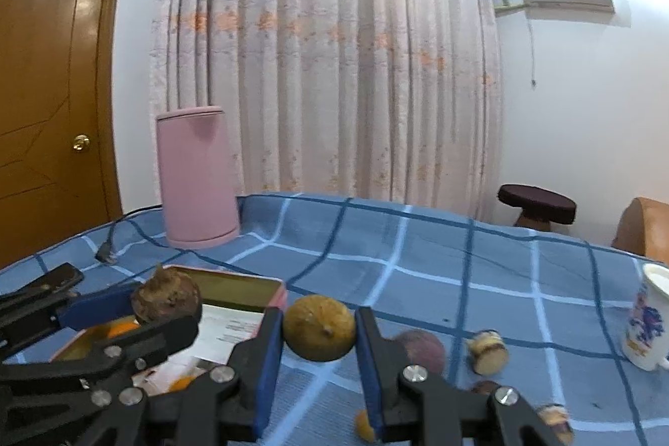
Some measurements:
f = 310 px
Before I pick it up, is the small tan round fruit near [318, 324] wider than 0.5 inches?

Yes

Where along the depth axis is the small tan round fruit near [318, 324], counting from the camera?

Approximately 4.1 inches

